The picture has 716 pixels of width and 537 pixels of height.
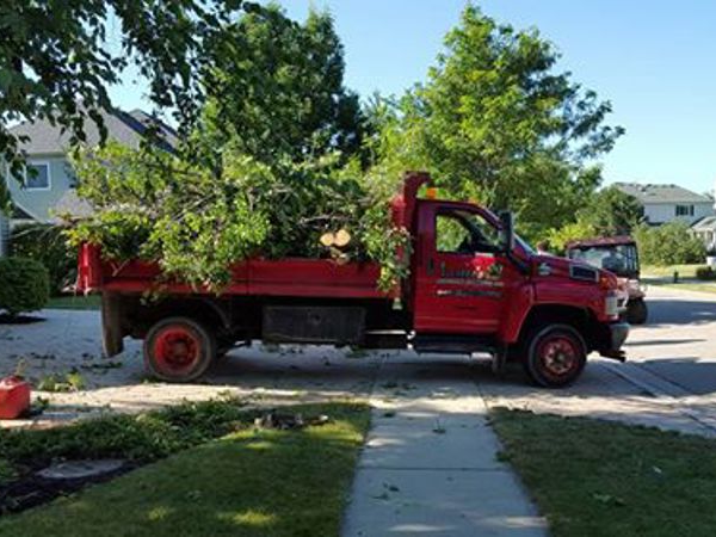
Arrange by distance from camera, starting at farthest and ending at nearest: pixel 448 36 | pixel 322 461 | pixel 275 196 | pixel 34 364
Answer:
pixel 448 36, pixel 34 364, pixel 275 196, pixel 322 461

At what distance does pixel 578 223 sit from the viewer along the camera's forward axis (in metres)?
28.6

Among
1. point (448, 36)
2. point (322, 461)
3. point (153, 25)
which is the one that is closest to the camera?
point (153, 25)

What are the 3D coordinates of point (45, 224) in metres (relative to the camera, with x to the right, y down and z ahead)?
(-5.16, -0.72, 14.44)

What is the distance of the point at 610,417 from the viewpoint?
9.24 metres

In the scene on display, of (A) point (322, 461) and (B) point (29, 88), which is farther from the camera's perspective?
(A) point (322, 461)

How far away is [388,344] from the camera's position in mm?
11566

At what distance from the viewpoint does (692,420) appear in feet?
29.8

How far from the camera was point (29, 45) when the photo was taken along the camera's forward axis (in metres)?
3.85

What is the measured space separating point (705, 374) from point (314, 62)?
9.05 meters

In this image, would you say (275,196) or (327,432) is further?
(275,196)

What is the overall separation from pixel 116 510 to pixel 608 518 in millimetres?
2973

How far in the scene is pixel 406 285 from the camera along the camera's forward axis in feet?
36.9

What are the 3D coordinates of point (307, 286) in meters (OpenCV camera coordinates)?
(-0.64, 0.23, 11.06)

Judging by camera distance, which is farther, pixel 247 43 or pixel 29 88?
pixel 247 43

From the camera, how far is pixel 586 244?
71.7 feet

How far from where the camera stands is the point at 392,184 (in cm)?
1110

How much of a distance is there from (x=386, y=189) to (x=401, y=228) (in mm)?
615

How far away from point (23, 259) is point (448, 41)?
517 inches

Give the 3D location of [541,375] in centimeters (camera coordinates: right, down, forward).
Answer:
(235, 137, 1112)

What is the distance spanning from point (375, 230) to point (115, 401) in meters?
3.63

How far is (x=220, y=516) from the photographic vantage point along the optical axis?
16.9 feet

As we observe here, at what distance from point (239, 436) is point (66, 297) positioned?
2174 cm
